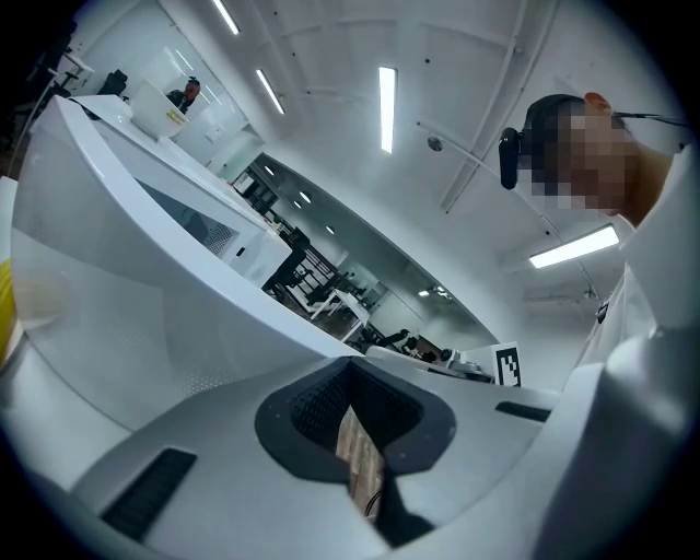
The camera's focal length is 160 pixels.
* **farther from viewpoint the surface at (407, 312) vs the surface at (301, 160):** The surface at (407, 312)
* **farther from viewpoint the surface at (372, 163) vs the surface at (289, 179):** The surface at (289, 179)
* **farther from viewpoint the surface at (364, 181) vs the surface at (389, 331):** The surface at (389, 331)
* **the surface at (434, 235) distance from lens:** 3.0 m
